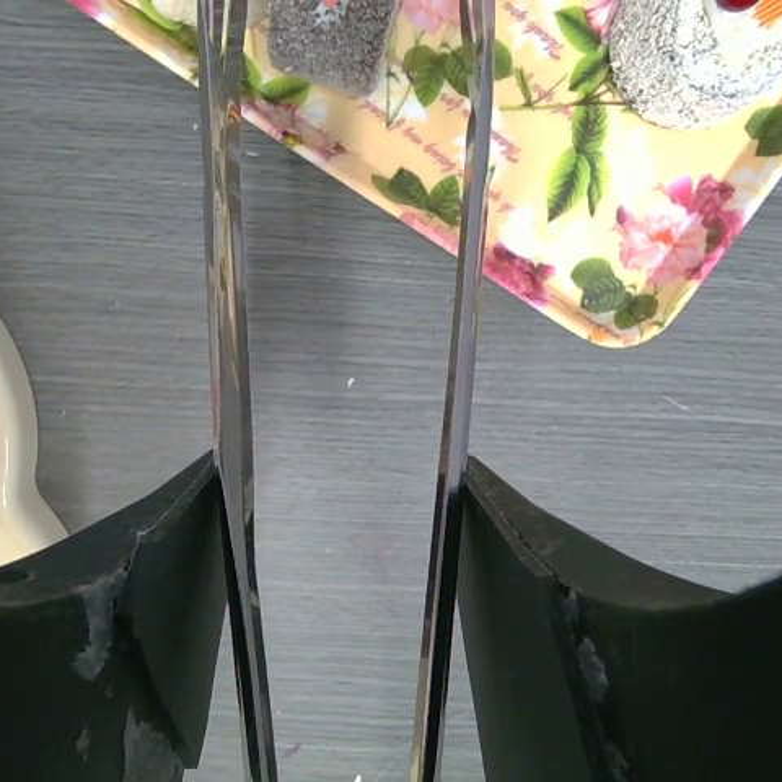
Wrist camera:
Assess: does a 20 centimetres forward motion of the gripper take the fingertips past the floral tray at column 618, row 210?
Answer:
Yes.
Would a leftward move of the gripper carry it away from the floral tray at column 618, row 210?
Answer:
Yes.
